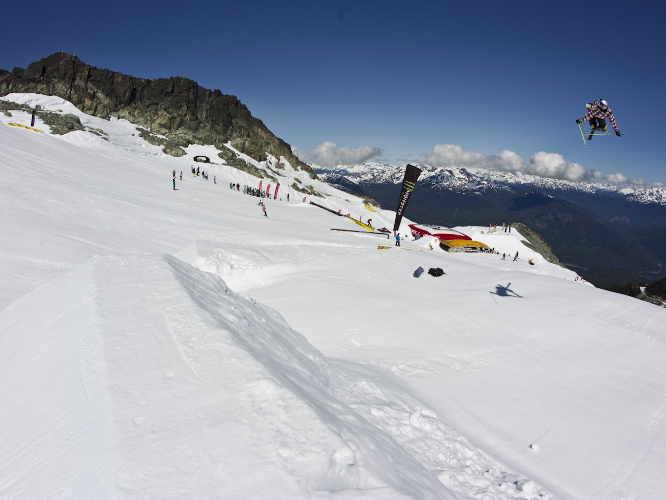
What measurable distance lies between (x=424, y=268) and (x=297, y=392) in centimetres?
1481

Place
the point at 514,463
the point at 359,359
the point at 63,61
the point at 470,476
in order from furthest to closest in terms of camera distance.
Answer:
the point at 63,61 → the point at 359,359 → the point at 514,463 → the point at 470,476

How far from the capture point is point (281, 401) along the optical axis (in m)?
3.78

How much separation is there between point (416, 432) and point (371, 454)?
91.9 inches

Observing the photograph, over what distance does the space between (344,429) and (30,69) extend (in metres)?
105

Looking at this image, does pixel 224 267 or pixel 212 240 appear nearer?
pixel 224 267

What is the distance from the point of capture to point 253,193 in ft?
141

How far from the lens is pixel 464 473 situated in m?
5.29

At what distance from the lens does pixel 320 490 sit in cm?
301

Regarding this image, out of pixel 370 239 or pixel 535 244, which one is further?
pixel 535 244

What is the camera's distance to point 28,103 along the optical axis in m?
66.0

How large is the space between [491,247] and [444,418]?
4540 centimetres

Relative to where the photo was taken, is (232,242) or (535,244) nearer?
(232,242)

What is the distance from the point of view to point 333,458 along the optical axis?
3.32 meters

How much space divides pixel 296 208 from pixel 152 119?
5907 centimetres

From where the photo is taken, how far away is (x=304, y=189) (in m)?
66.6

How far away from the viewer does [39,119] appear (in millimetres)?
48664

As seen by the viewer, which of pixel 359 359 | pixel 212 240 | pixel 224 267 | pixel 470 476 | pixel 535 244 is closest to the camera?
pixel 470 476

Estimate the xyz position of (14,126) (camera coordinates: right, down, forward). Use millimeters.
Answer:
(-33850, -13177, 37112)

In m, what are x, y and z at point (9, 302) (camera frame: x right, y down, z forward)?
(-8.74, 1.42, 9.41)

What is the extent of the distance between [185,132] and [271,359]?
272 feet

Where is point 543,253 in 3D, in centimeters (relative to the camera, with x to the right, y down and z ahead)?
(3384, 48, 5616)

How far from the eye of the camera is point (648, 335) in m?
12.3
